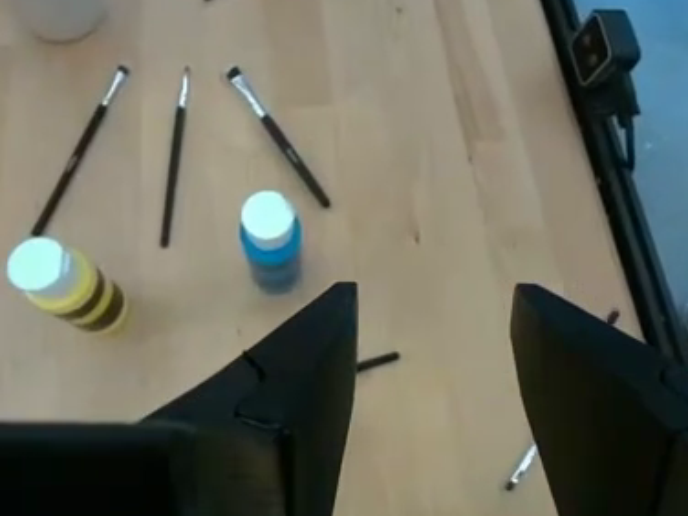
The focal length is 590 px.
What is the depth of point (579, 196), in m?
0.442
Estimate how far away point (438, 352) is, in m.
0.385
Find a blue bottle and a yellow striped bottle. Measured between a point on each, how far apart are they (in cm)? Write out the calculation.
Blue bottle: pixel (269, 224), depth ≈ 30.2 cm
Yellow striped bottle: pixel (53, 273), depth ≈ 28.2 cm
Gap across the image ≈ 10.3 cm
Depth gap = 30.2 - 28.2 = 2.0 cm
Total distance = sqrt(gap across the image^2 + depth gap^2) = sqrt(10.3^2 + 2.0^2) = 10.5 cm
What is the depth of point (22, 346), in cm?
36.0
